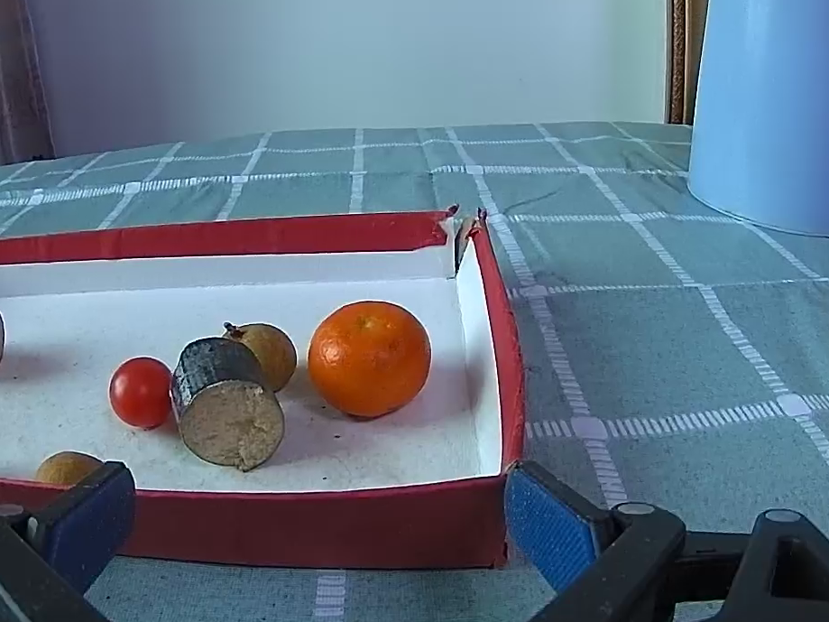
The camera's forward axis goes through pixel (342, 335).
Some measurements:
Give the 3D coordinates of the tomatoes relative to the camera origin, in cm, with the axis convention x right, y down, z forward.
(-6.7, 2.9, 24.1)
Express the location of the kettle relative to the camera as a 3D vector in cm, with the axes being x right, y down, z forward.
(29.7, -15.7, 34.4)
